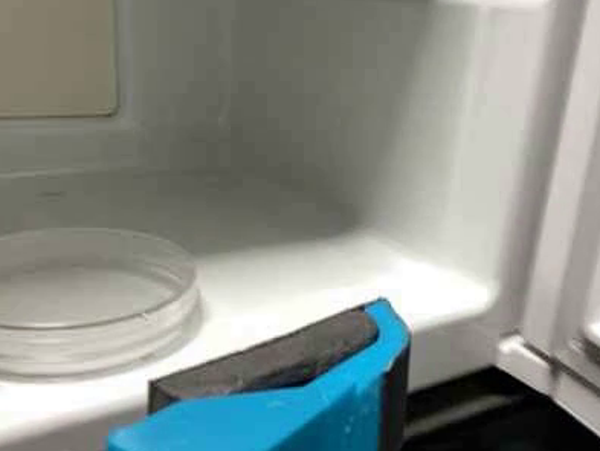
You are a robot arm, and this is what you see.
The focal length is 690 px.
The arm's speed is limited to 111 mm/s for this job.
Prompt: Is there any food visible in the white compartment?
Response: No, there is no food visible in it.

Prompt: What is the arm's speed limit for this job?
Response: The arm's speed limit is 111 mm/s.

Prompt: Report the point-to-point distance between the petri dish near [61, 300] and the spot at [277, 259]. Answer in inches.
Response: 4.4 inches

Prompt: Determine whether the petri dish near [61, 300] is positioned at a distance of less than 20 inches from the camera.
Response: yes

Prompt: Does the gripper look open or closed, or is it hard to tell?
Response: Hard to tell

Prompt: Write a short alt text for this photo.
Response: A blue and dark grey gripper part in front of a white compartment with a clear round dish inside.

